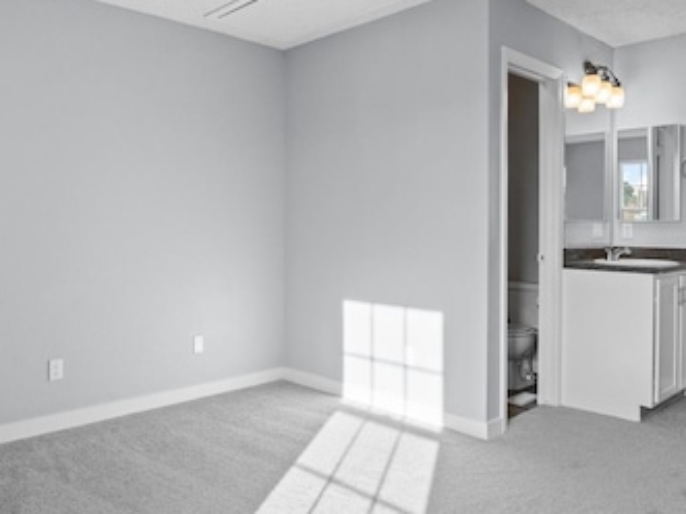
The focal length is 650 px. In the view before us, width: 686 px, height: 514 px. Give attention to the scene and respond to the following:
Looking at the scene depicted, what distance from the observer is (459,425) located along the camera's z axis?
374 cm

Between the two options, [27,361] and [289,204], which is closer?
[27,361]

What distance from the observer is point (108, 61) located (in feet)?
12.6

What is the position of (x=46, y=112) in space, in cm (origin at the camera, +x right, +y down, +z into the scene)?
(-168, -82, 360)

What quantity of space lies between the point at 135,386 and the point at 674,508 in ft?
9.71

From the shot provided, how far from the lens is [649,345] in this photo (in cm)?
388

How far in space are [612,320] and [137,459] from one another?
2.85 m

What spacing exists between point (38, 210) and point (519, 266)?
10.5ft

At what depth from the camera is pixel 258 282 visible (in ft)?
15.5

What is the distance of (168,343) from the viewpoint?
423 cm

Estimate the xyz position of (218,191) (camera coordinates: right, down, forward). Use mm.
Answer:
(-862, -455, 4461)

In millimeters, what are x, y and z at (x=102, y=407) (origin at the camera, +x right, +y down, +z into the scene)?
(-1440, 894, 3896)

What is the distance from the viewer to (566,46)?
4295 millimetres

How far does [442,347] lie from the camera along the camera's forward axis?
3833 millimetres

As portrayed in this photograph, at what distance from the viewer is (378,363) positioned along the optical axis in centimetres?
419

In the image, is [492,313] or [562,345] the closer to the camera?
[492,313]

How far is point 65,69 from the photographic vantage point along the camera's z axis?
3.67 metres

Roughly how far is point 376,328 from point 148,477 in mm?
1715

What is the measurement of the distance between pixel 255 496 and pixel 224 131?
256 centimetres

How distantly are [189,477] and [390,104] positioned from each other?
8.03ft

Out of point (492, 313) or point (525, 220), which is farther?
point (525, 220)
